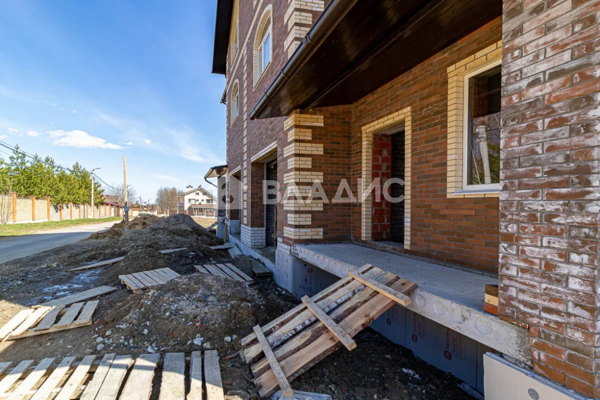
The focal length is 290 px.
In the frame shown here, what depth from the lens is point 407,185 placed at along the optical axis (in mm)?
3877

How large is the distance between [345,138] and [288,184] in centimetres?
136

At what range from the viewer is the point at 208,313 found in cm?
358

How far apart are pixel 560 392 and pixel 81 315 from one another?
514 centimetres

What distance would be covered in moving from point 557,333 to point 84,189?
41.9 m

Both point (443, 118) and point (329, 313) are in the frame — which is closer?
point (329, 313)

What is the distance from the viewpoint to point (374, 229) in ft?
16.0

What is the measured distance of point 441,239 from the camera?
11.0 feet

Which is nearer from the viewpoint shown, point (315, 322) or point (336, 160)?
point (315, 322)

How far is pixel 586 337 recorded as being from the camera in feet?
4.65

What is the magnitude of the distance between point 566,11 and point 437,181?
207cm

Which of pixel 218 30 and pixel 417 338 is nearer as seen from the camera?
pixel 417 338

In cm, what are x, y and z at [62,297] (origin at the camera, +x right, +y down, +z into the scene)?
(-414, 170, 501)

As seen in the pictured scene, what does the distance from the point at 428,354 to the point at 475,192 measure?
5.81ft

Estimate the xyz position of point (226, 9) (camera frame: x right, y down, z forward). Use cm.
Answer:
(-321, -833, 1257)

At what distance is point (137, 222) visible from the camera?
51.3 ft

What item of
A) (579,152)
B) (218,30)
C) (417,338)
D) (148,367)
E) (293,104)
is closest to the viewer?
(579,152)

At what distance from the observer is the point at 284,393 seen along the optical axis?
222cm

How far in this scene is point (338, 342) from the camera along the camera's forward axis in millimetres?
2426

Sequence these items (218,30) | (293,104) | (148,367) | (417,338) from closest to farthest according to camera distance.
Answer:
1. (148,367)
2. (417,338)
3. (293,104)
4. (218,30)

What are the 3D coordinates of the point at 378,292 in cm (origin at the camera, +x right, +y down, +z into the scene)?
(72, 86, 266)

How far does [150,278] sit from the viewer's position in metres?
5.65

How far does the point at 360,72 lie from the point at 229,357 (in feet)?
12.4
